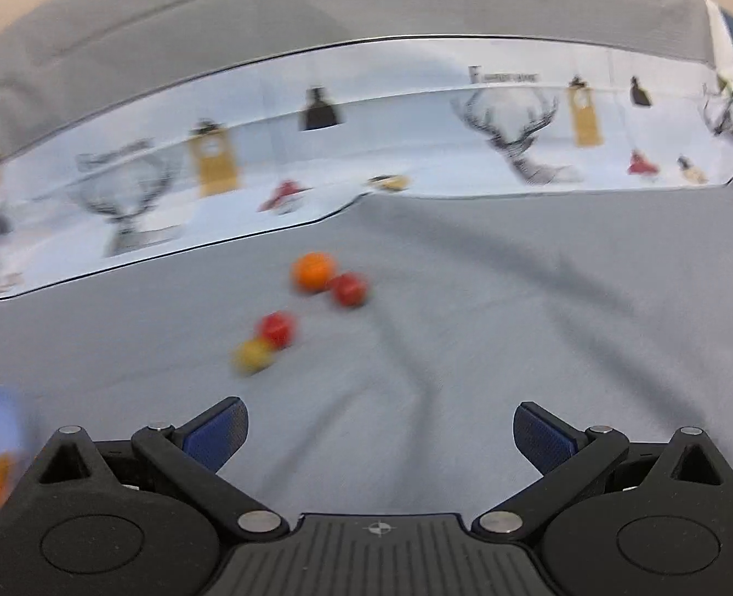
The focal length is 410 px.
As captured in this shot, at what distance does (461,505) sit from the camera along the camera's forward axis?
21.6cm

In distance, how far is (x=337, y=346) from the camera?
0.333m

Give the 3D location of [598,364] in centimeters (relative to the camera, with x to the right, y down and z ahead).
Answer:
(18.1, 5.1, 28.2)

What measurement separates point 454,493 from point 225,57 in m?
0.586

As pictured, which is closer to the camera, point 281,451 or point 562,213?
point 281,451

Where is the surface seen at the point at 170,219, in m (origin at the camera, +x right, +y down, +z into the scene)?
(-0.284, -0.114, 0.541)

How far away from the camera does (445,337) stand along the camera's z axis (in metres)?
0.327

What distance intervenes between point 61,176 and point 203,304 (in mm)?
397

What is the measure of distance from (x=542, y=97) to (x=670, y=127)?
0.313 metres

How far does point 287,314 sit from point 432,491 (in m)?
0.207

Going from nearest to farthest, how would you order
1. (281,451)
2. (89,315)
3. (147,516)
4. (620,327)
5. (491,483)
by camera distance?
(147,516) < (491,483) < (281,451) < (620,327) < (89,315)

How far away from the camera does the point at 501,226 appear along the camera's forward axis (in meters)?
0.434

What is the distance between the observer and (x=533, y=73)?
1.809 ft

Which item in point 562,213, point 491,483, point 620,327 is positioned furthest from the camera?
point 562,213

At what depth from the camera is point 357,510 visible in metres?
0.220

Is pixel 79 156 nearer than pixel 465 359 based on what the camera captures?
No

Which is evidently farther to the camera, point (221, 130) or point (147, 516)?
point (221, 130)

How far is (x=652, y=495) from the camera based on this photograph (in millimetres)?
53

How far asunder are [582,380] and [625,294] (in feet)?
0.394

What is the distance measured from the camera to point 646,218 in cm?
45.5

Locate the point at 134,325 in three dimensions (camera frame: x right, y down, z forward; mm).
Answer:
(-238, 27, 374)

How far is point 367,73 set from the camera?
525 mm

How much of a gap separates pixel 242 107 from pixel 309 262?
0.302 metres
